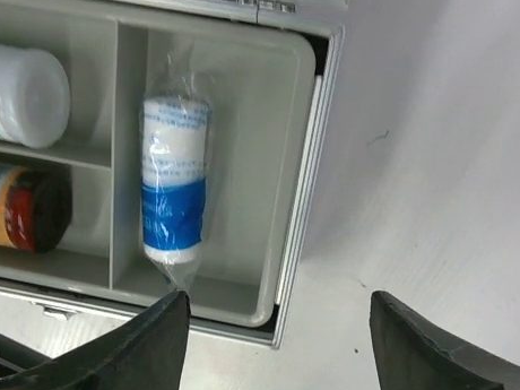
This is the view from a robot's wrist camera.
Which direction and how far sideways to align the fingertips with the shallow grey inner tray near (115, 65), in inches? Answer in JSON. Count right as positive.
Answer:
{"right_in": -2.9}
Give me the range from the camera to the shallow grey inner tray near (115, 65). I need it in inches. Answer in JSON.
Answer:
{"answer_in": 7.8}
